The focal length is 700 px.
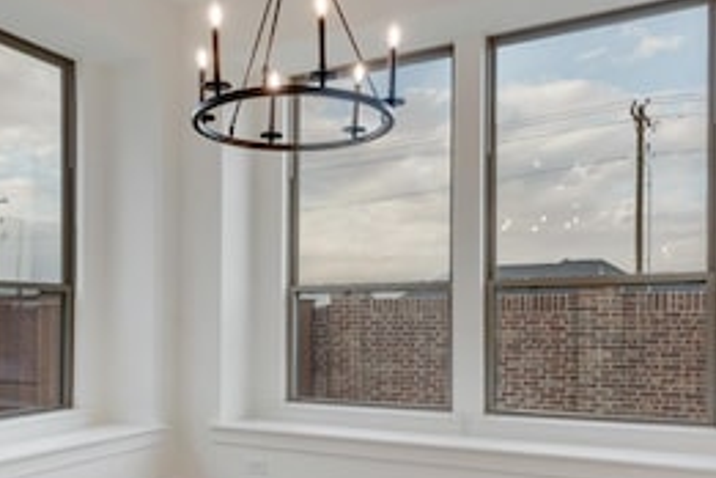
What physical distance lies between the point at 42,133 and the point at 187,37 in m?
1.17

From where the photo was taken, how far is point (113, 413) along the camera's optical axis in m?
4.42

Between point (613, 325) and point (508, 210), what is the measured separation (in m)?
0.87

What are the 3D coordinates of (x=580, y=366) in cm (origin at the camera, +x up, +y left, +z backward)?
(-73, -119, -397)

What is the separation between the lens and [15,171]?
13.3 feet

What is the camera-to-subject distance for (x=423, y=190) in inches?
177

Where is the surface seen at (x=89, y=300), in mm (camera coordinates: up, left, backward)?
(-418, 1787, -4433)

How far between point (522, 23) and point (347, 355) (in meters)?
2.22

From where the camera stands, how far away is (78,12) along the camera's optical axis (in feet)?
12.9

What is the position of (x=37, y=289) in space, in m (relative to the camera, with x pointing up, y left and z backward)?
(-0.32, 1.99, -4.12)

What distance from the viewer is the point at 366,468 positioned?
12.8 feet

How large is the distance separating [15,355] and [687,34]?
4.12m

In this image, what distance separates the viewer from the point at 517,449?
363 cm

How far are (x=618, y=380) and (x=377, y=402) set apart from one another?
1.40 meters

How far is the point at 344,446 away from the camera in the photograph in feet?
13.0

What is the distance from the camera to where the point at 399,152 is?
459cm

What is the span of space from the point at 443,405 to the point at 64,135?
294 centimetres

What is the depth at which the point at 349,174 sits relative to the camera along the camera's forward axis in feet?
15.4
